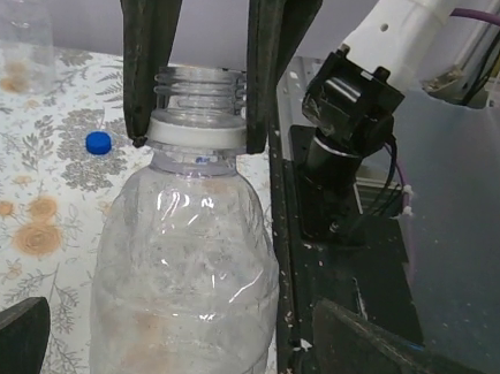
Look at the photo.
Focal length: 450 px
Prompt: Scanning the gripper left-to-right across the camera view, does it line up with the small blue cap @ (98, 142) after or before crossing where it is now?
Response: before

Prompt: Relative to the small blue cap @ (98, 142), is steering to the left a move away from or toward it?
Response: toward

